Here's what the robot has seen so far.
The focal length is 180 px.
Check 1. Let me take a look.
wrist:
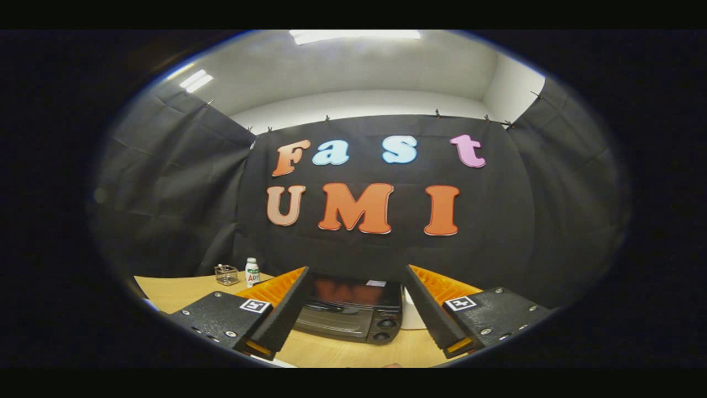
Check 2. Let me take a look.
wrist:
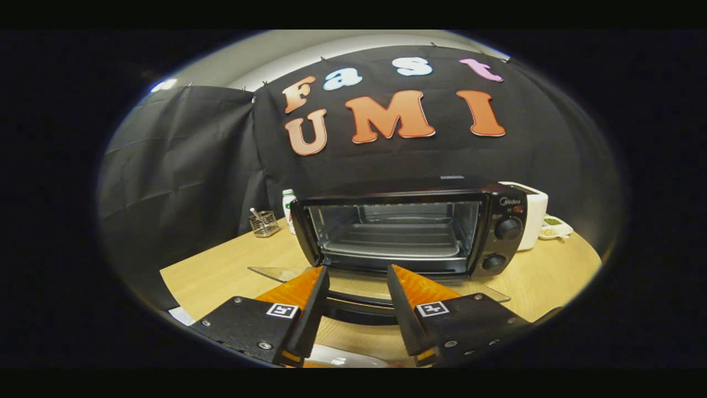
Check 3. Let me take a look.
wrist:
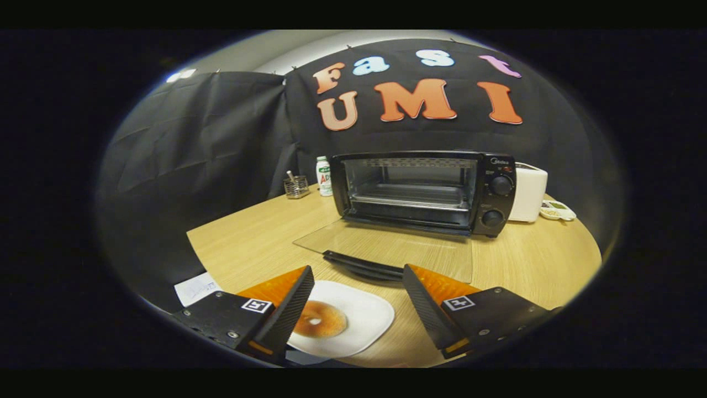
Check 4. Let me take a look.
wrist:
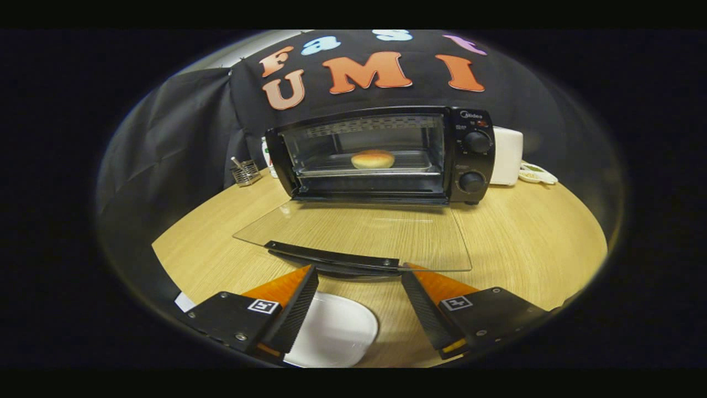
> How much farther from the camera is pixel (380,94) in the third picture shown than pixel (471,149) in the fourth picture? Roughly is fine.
561 millimeters
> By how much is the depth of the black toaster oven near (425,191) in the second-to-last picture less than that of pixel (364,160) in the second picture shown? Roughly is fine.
418 millimeters
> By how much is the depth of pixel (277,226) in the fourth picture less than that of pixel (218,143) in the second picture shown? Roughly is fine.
459 millimeters
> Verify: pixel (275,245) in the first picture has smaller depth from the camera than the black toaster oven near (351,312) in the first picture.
No
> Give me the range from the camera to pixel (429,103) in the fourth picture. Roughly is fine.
589 millimeters
